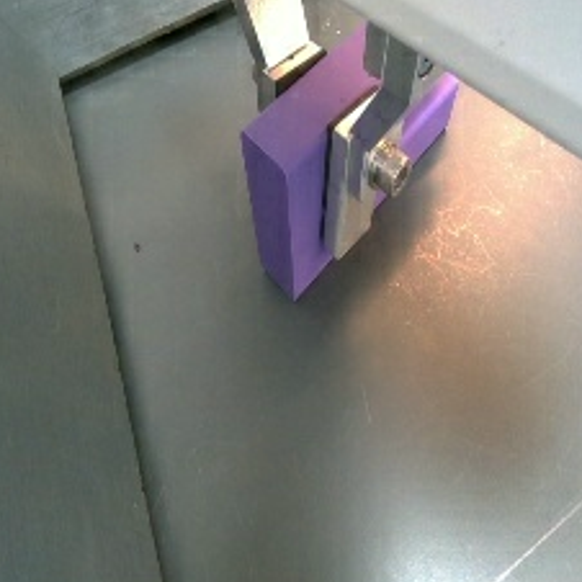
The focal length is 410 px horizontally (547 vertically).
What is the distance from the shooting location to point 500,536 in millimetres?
113

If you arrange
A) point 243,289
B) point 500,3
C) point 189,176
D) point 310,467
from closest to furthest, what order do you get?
point 500,3, point 310,467, point 243,289, point 189,176

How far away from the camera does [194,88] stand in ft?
0.719

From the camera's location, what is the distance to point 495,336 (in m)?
0.140

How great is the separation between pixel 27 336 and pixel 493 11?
0.436 feet

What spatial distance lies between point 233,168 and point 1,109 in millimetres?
101

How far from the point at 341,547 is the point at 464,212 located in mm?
109

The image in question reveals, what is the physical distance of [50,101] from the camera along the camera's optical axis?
0.202m

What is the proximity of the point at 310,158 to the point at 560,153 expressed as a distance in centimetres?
12.5

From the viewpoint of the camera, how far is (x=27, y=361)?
0.116 meters

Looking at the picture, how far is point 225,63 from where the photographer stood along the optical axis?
22.7cm

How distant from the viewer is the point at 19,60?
0.668 feet

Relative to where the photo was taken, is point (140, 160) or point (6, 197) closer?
point (6, 197)

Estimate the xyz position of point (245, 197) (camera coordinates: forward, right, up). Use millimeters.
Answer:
(180, -20, 31)

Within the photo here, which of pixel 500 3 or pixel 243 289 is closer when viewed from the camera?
pixel 500 3

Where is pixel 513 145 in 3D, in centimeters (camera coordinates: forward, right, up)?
(17.9, 10.0, 4.9)

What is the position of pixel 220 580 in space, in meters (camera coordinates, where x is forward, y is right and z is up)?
(0.114, -0.020, -0.062)

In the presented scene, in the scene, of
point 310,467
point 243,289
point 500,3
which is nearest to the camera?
point 500,3

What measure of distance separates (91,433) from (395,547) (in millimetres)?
91

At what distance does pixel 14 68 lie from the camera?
0.197 meters

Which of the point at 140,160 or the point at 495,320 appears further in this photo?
the point at 140,160

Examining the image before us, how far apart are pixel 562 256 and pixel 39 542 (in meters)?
0.180

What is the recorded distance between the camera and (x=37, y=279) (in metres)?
0.135
